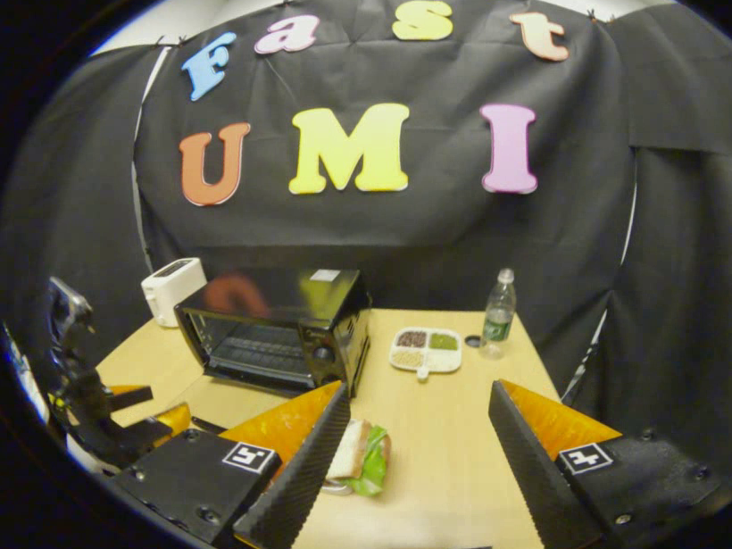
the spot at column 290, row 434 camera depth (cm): 9.4
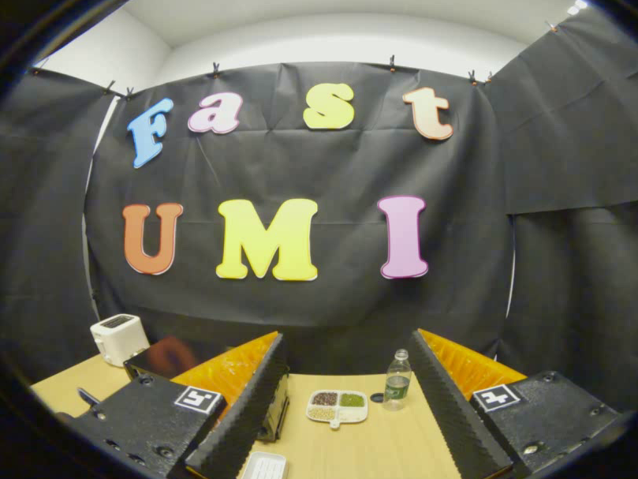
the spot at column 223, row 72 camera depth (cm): 78.1
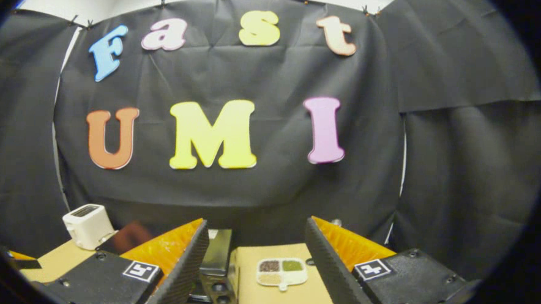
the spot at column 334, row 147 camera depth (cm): 73.0
